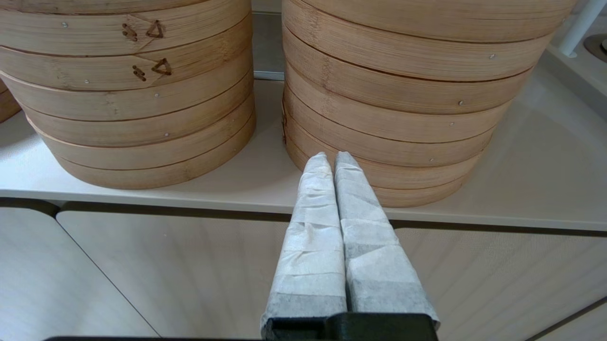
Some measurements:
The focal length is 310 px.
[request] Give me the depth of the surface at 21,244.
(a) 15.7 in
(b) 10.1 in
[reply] (a)
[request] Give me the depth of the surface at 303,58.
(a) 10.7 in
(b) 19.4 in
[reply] (a)
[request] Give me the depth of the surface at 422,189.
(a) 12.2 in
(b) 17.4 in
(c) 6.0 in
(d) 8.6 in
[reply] (a)
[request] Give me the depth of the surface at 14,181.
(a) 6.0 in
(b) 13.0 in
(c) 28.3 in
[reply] (b)
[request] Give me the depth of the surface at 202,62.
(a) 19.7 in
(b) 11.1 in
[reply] (b)
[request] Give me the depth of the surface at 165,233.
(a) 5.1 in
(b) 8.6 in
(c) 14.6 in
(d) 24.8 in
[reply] (c)
